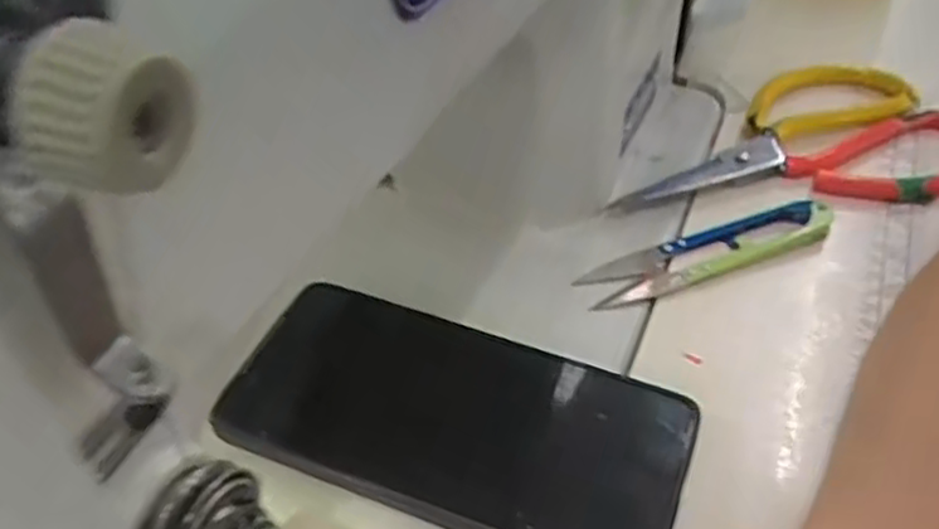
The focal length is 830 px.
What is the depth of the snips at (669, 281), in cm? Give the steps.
Edge pixels: (572, 285), (824, 204)
Physical size ≈ 11.8 cm
Size in the image = √((824 − 572)² + (285 − 204)²) = 265 px
Depth = focal length × physical size ÷ size in the image = 830 × 11.8 ÷ 265 = 37.0 cm
